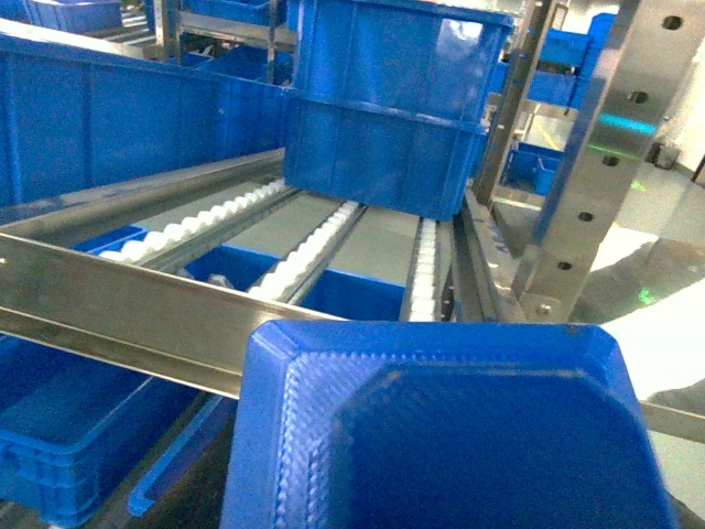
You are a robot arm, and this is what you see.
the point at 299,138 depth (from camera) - 0.788 m
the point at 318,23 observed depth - 0.718 m
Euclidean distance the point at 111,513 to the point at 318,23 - 0.857 m
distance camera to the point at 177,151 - 0.718 m
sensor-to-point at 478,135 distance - 0.723 m
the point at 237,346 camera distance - 0.355 m
